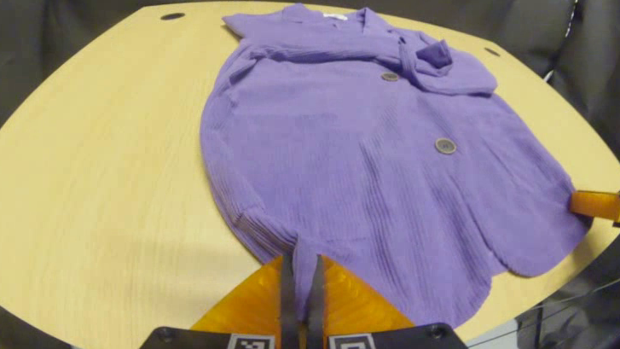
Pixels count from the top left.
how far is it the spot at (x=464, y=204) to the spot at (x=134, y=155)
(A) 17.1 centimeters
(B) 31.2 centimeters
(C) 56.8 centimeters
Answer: B
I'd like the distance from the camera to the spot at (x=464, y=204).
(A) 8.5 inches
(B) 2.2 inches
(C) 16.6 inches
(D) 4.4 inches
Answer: A
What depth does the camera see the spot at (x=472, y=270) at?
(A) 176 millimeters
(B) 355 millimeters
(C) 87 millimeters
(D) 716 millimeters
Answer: A
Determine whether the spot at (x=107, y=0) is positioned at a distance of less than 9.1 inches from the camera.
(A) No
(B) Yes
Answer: A
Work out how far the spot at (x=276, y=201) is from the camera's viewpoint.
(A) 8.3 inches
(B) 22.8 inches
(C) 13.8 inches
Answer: A
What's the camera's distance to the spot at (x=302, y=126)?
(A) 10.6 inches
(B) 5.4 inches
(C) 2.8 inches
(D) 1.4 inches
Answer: A
